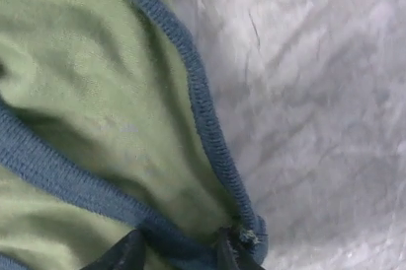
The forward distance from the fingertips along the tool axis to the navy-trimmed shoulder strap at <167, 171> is 1.1 cm.
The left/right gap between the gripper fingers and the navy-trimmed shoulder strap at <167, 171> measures 0.4 cm to the left.
